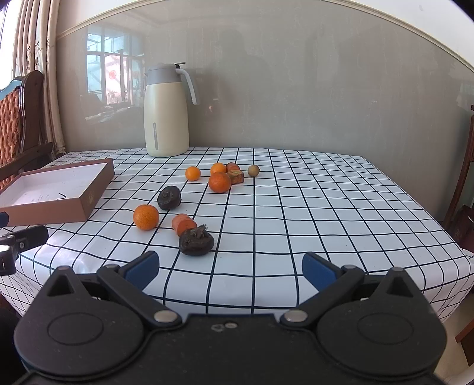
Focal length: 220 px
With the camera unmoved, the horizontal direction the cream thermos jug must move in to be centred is right.
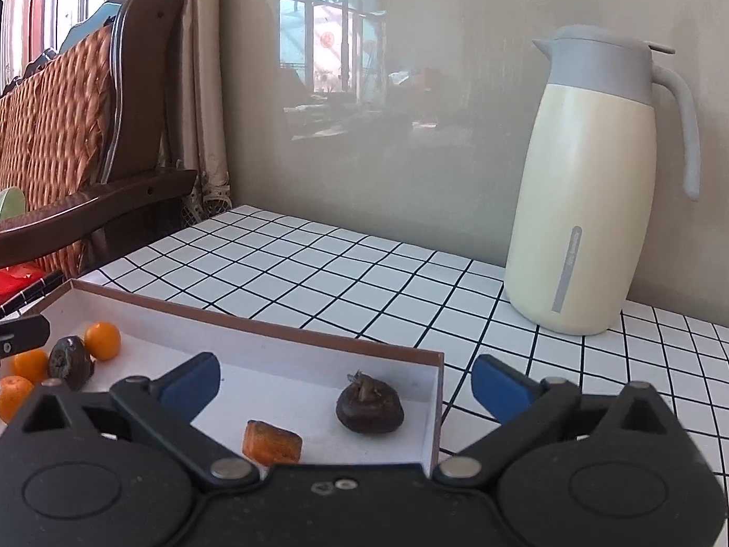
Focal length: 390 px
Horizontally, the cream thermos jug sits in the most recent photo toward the right.
